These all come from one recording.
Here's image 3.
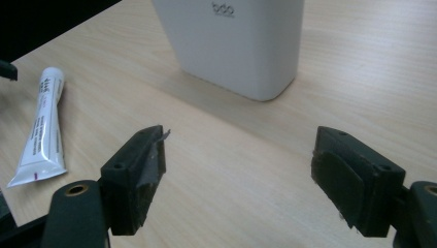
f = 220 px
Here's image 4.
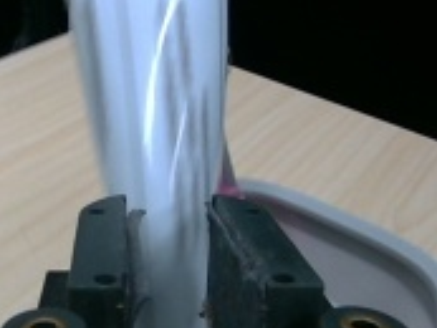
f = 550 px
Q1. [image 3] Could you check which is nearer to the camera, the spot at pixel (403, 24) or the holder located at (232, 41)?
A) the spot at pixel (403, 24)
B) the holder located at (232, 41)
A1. B

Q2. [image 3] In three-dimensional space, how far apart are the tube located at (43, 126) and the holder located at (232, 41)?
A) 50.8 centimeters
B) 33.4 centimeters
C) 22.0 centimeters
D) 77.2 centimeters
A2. C

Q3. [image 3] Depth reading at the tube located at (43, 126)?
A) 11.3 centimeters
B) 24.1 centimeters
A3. B

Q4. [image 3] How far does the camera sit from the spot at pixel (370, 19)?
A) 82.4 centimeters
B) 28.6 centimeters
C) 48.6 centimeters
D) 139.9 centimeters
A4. B

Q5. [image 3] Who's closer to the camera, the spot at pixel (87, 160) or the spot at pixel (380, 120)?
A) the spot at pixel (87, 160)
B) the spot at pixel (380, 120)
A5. B

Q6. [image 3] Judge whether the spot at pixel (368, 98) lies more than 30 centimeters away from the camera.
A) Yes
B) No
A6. B

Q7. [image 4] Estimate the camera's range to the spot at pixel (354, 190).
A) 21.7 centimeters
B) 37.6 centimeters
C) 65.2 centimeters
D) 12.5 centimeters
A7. B

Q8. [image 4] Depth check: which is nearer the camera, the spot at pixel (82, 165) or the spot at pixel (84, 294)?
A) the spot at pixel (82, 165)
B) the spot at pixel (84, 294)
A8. B

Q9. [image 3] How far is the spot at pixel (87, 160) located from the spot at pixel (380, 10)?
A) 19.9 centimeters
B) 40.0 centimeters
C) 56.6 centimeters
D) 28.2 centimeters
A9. B

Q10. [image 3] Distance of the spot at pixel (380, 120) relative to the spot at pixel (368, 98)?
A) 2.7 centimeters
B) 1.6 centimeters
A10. A

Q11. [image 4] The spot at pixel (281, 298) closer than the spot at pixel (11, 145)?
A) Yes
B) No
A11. A

